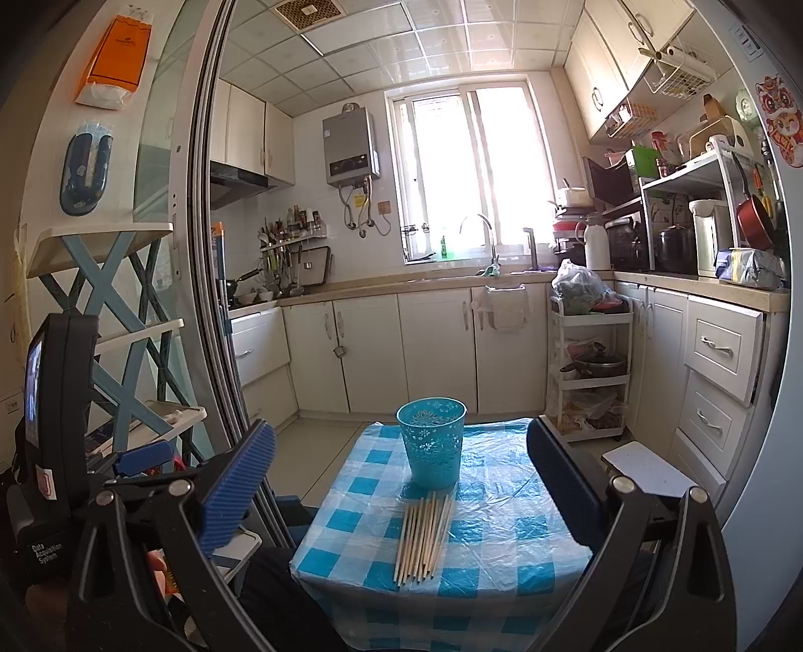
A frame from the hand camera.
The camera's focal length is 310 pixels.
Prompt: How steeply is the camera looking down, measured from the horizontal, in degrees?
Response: 9

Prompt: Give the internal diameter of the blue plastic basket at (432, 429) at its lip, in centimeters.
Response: 12.1

